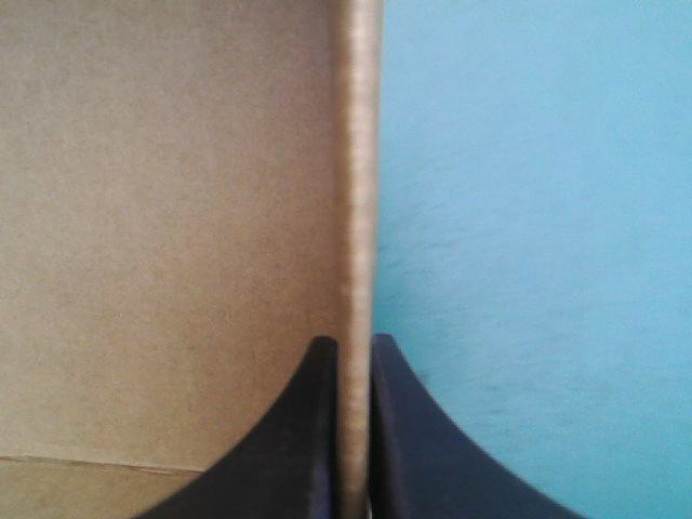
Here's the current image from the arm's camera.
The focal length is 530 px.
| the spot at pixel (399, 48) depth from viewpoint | 30.4 centimeters |
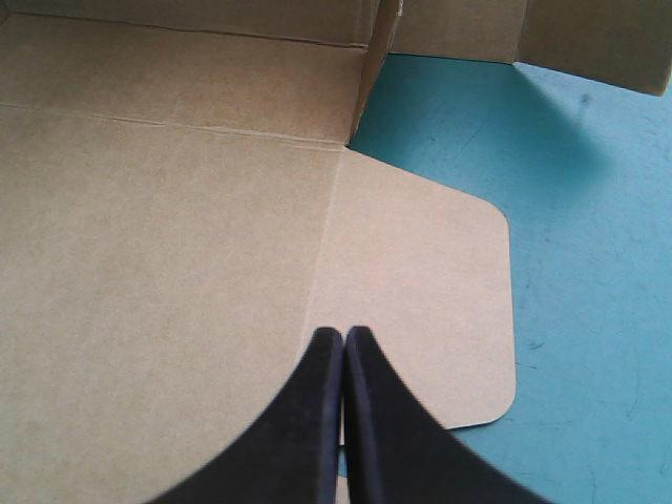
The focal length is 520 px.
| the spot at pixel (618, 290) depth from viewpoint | 26.5 centimeters |
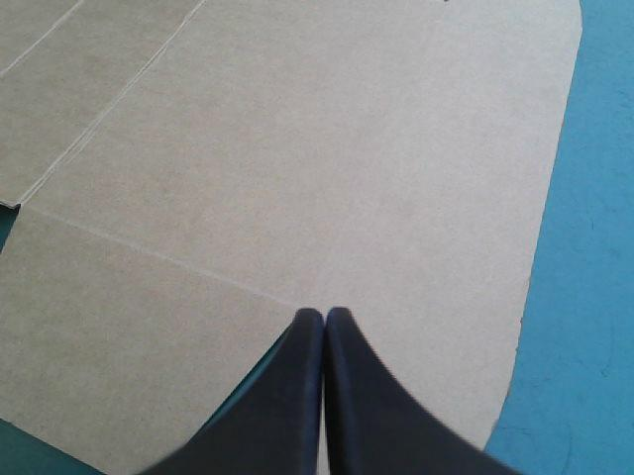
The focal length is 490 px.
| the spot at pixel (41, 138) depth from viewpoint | 31.4 centimeters |
